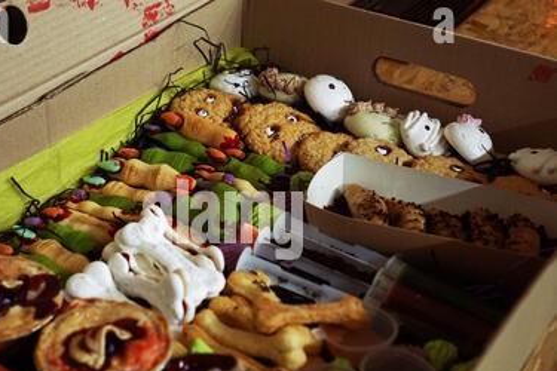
Q: Say the depth of the white mouse-shaped candy at (470, 138).
a) 86.1 cm
b) 49.6 cm
A: a
Q: Longest visible extent of the round cookie at (274, 128)?
a) 6.3 cm
b) 9.9 cm
A: a
Q: I'm about to grab the white meringue ghost at (424, 135). How wide is it?
a) 7.1 cm
b) 3.9 cm
c) 1.1 cm
d) 2.1 cm
A: b
